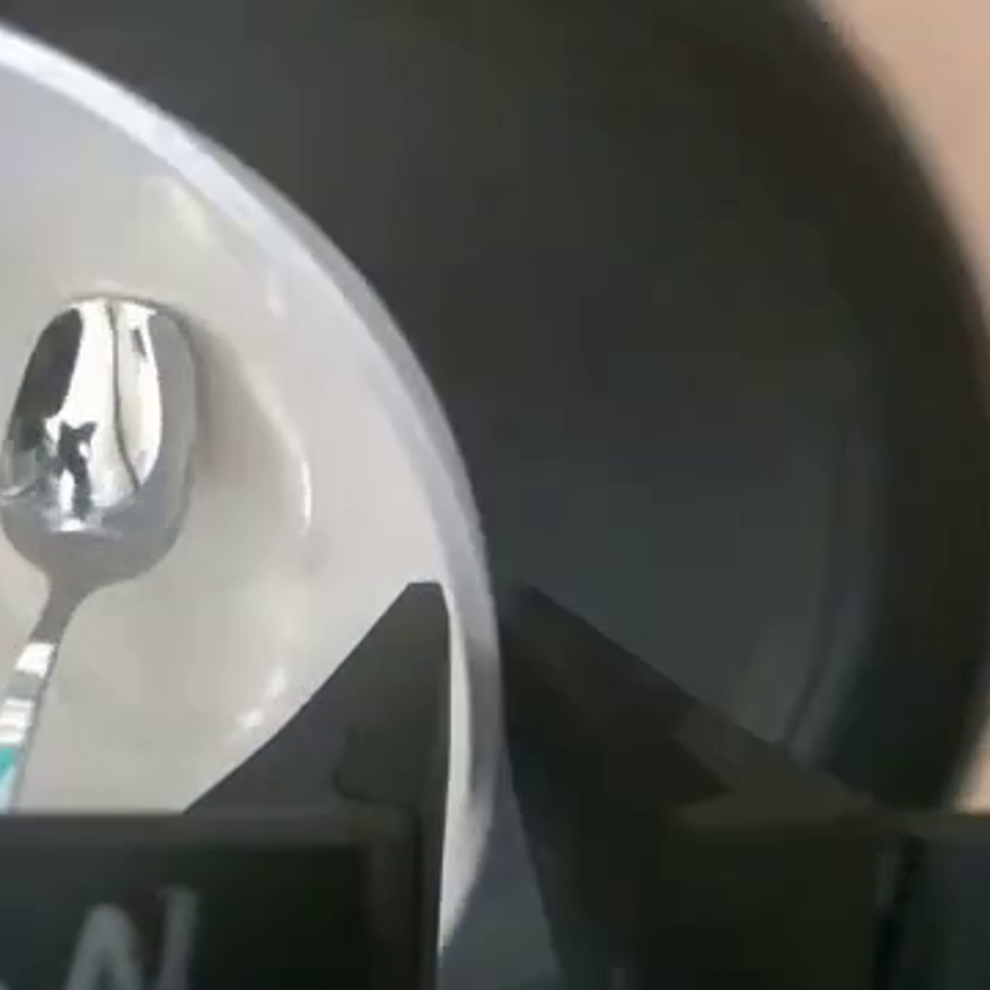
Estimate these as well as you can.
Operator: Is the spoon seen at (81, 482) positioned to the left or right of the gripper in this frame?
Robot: left
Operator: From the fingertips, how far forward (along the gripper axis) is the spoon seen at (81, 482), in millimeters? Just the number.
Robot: 48
